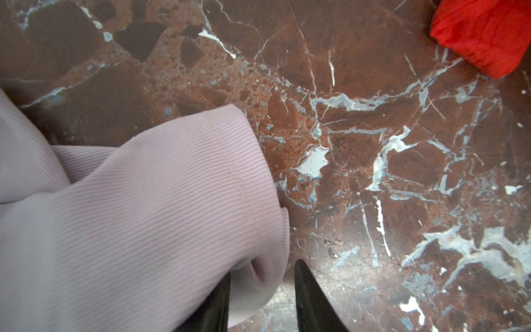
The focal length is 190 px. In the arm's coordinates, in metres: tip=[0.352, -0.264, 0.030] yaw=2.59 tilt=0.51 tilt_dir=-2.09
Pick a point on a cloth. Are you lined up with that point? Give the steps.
Cloth: pixel (484, 29)
Going straight down, the gripper lands at: (263, 254)
Offset right in the picture ≈ 0.122 m
Offset up in the picture ≈ 0.120 m
Picture right, in the arm's axes = (cos(yaw), sin(yaw)) = (cos(2.59), sin(2.59)) = (-0.852, 0.524)
Picture up, in the arm's axes = (-sin(yaw), cos(yaw)) = (-0.524, -0.852)
Move = offset right * picture right + offset up * picture up = 0.122 * (-0.852, 0.524) + 0.120 * (-0.524, -0.852) = (-0.167, -0.038) m
Goal = tip + move = (0.352, -0.264) + (-0.167, -0.038) = (0.185, -0.302) m
Length of the move = sqrt((-0.167)^2 + (-0.038)^2) = 0.171 m
Lined up (within 0.02 m)? 0.171 >= 0.02, so no
